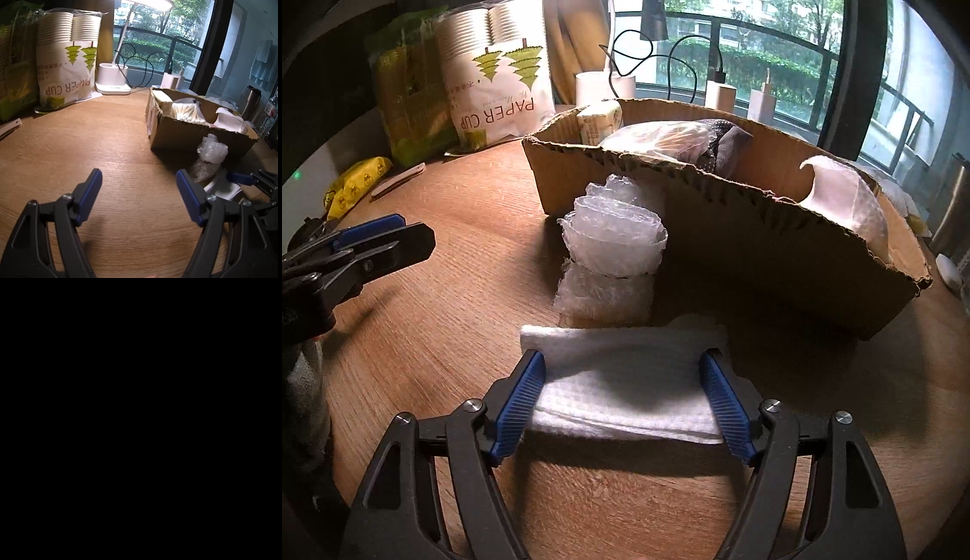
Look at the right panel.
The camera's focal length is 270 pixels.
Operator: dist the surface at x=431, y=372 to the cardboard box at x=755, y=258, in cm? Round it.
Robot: 19 cm
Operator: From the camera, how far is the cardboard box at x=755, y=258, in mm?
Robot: 122 mm
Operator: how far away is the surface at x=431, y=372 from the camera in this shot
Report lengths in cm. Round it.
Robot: 12 cm
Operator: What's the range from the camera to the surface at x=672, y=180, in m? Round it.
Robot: 0.11 m
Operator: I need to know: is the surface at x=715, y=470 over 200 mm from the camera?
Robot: No
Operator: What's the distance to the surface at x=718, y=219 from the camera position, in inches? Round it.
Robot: 5 in
